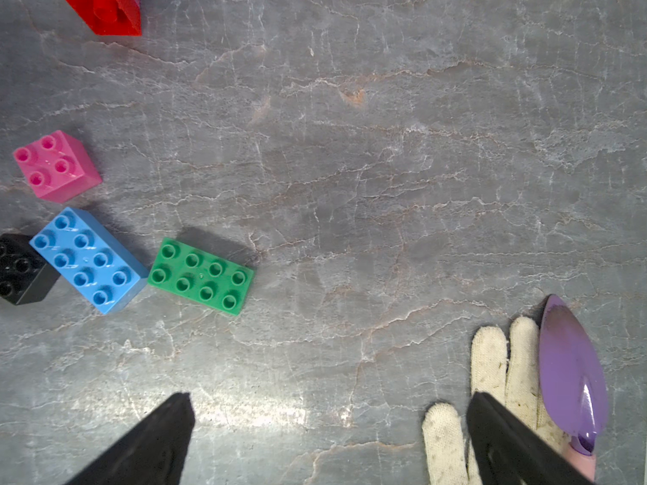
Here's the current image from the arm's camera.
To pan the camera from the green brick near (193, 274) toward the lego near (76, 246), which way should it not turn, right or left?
Right.
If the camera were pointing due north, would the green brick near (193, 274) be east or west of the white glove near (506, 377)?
West.
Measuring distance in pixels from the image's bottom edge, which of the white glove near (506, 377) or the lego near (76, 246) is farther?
The lego.
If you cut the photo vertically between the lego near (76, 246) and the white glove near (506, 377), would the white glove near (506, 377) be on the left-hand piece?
No.
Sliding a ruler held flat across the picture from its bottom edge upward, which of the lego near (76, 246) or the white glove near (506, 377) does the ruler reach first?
The white glove.
